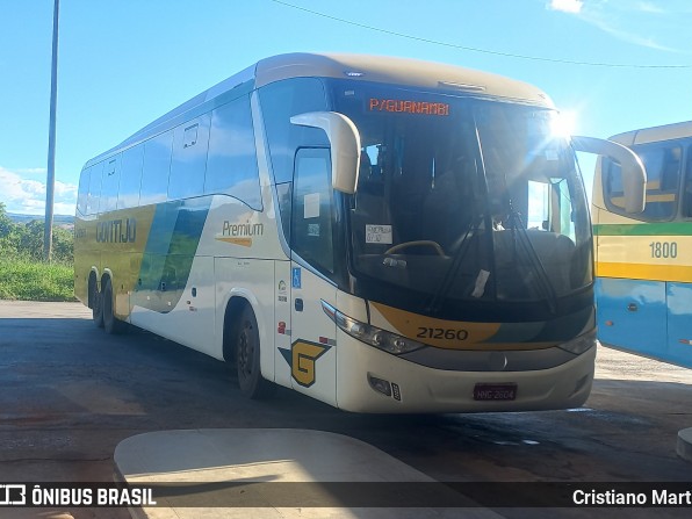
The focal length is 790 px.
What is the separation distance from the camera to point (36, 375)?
10.4m

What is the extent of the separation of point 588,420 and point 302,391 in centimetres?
351

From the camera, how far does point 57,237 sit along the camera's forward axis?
163ft

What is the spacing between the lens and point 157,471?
5803mm

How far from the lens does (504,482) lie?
20.2 ft

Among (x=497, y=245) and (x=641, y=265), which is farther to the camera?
(x=641, y=265)

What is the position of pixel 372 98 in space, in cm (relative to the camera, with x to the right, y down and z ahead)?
(23, -143, 702)

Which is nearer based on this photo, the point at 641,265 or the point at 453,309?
the point at 453,309

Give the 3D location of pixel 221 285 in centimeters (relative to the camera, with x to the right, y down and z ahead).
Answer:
(-150, 31, 951)

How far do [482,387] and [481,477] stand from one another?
772 mm

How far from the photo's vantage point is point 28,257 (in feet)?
117

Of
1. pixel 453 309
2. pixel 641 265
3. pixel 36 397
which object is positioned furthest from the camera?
pixel 641 265

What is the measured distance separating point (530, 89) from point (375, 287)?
2750 mm

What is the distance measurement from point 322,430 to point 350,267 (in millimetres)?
2048

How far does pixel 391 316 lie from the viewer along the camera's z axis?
6521mm

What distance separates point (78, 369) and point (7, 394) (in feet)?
6.57

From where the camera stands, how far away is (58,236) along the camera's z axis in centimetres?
5073

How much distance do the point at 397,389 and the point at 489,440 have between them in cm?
165

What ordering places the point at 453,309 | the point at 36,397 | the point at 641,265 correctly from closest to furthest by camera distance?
1. the point at 453,309
2. the point at 36,397
3. the point at 641,265

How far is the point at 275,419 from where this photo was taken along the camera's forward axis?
324 inches

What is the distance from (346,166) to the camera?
612 cm

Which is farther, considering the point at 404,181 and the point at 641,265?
the point at 641,265

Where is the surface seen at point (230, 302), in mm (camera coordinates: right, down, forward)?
(-1351, 502, 9284)
